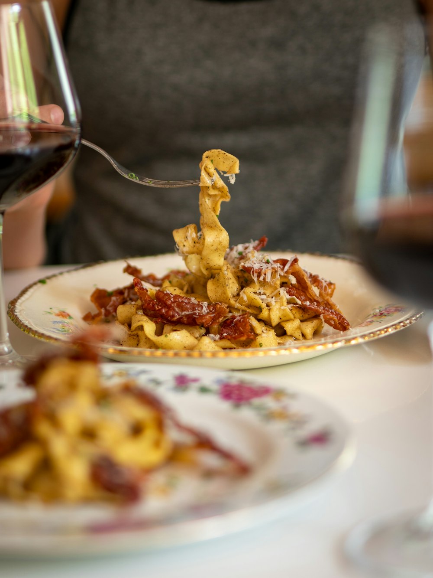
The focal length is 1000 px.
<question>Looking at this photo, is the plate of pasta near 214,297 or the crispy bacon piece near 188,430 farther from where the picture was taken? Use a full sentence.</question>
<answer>In terms of distance to the camera, between the plate of pasta near 214,297 and the crispy bacon piece near 188,430 the larger belongs to the plate of pasta.</answer>
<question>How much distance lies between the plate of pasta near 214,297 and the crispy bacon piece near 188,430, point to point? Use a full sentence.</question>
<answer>Measured in 3D, the distance from the plate of pasta near 214,297 to the crispy bacon piece near 188,430 is 20.7 cm.</answer>
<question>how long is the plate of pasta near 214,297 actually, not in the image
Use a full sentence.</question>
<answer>The longest visible dimension of the plate of pasta near 214,297 is 26.6 cm.</answer>
